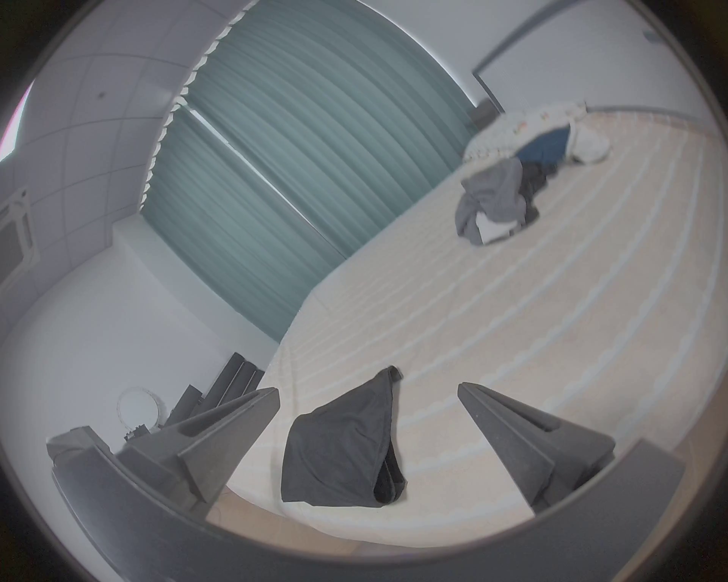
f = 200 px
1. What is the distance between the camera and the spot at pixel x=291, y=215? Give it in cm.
Estimated at 165 cm.
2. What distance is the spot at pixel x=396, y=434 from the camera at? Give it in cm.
27 cm.
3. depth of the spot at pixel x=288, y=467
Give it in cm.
Its depth is about 33 cm.
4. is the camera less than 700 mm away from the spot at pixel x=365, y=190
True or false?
False
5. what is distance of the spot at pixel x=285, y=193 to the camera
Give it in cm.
Roughly 155 cm.
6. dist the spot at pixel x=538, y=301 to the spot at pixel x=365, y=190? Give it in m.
Just about 1.55 m.
